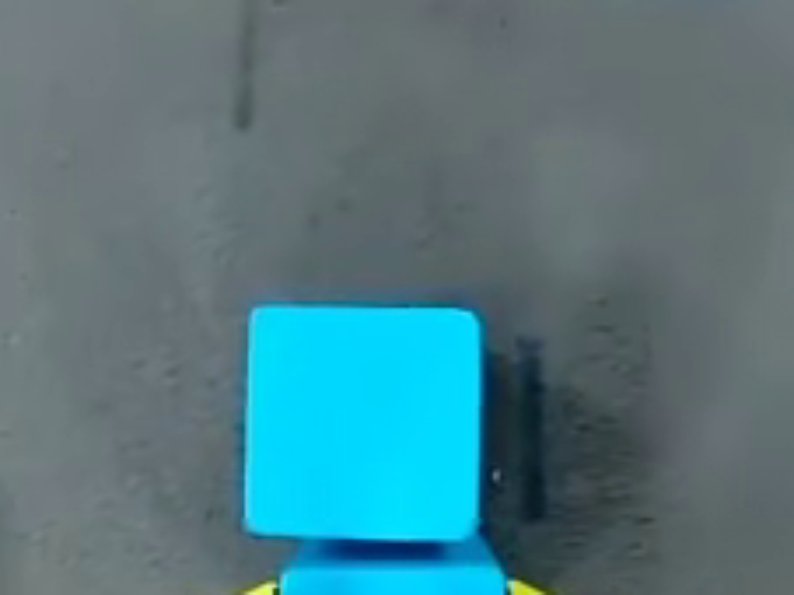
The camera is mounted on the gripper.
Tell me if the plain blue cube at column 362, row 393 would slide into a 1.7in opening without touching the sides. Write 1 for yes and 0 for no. 1
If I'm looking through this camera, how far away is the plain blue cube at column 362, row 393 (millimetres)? ~91mm
